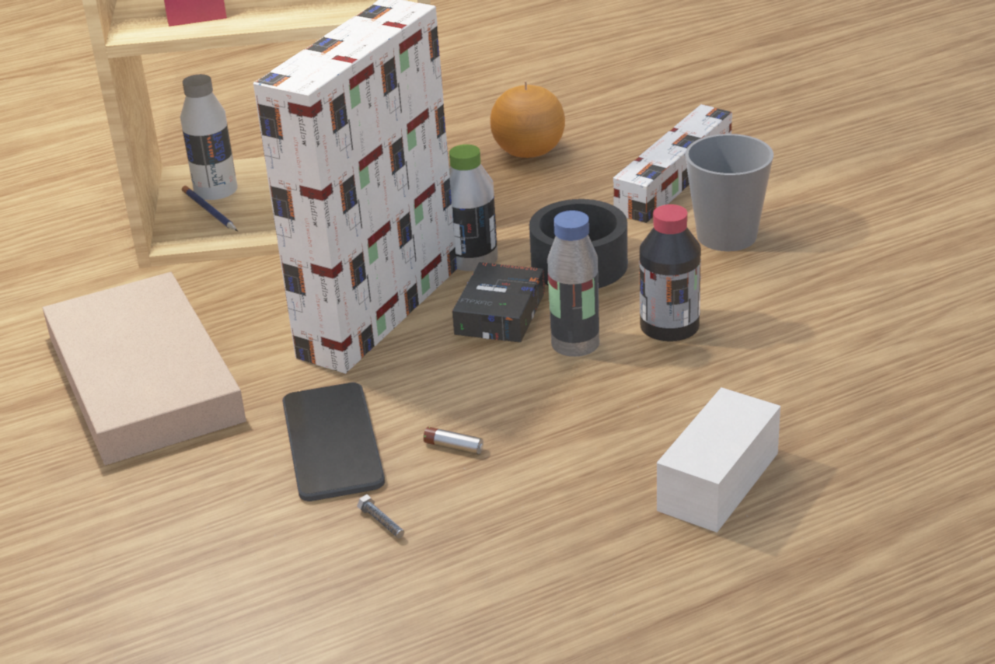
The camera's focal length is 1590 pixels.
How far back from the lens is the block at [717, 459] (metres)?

1.24

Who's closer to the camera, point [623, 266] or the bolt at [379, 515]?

bolt at [379, 515]

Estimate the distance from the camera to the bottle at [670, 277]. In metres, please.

1.42

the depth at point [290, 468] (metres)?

1.34

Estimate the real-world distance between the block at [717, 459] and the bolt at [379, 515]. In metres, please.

0.27

